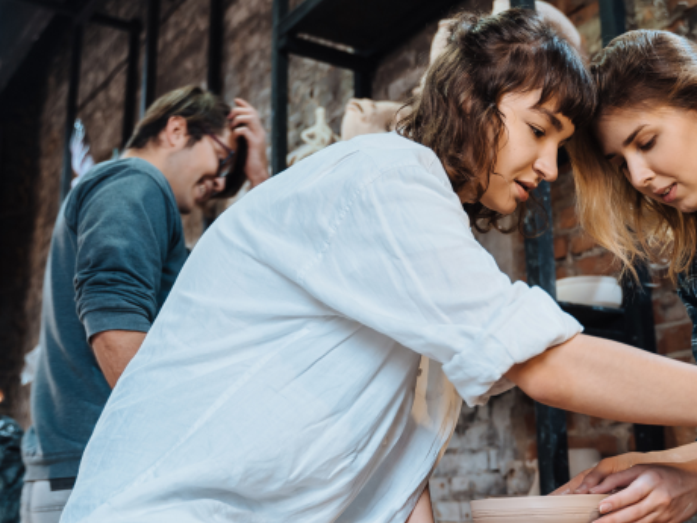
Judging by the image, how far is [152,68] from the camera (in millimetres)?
5207

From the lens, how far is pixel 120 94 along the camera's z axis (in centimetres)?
652

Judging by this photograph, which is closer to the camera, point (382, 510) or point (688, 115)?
point (382, 510)

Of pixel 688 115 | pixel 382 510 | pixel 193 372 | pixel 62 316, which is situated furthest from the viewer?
pixel 62 316

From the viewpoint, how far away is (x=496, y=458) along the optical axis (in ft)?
9.37

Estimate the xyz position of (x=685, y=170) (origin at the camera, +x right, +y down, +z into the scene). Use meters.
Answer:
(0.65, -0.18, 1.57)

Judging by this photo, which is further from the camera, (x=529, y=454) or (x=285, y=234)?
(x=529, y=454)

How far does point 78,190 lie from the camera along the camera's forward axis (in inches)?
80.8

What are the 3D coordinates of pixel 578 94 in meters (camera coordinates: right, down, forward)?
(0.39, -0.28, 1.37)

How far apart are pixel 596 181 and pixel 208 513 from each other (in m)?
1.13

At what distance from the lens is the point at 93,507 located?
1.07 metres

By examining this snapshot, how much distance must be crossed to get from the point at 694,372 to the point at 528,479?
179cm

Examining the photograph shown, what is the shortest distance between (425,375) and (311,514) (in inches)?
14.7

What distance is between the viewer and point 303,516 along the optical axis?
46.1 inches

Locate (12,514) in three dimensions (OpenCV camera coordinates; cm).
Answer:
(-123, 93, 313)

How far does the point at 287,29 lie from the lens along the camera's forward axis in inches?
130

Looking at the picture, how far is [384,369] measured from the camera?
119 centimetres

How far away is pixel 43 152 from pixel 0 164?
750mm

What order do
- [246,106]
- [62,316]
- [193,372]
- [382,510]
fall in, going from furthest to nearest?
[246,106] → [62,316] → [382,510] → [193,372]

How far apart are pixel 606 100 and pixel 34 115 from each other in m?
8.29

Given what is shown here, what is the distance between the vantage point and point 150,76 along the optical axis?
5274 mm

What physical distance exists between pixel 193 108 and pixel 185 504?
1.61 meters

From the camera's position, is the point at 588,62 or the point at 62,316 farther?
the point at 62,316
